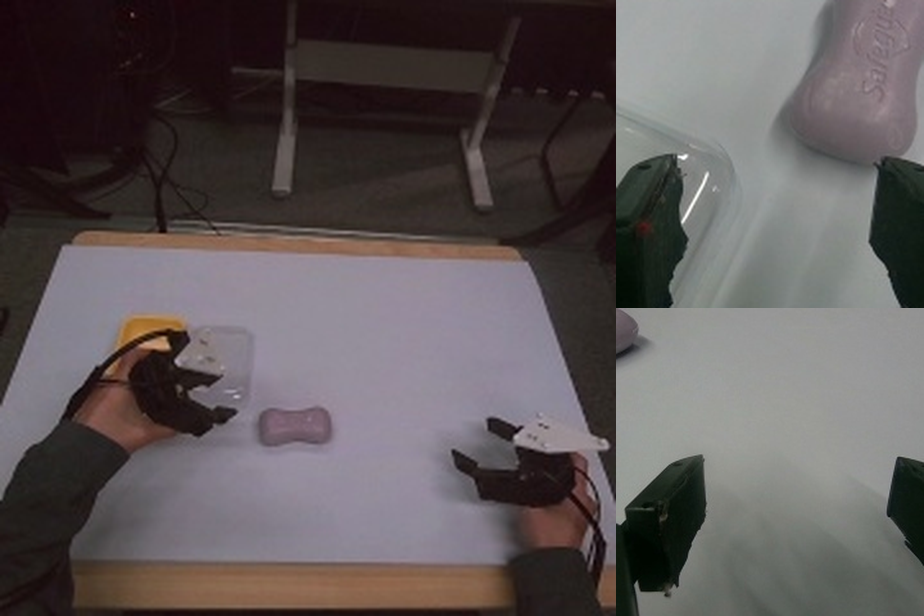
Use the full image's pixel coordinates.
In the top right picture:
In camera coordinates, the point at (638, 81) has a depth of 21 centimeters.
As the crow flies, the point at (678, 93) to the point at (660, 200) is 13 centimeters.
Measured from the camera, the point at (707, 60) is 21 centimeters away.
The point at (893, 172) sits 10 centimeters from the camera.
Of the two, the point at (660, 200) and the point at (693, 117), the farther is the point at (693, 117).
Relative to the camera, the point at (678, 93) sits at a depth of 21 centimeters.
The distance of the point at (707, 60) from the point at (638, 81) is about 4 centimeters.
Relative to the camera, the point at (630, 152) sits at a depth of 20 centimeters.
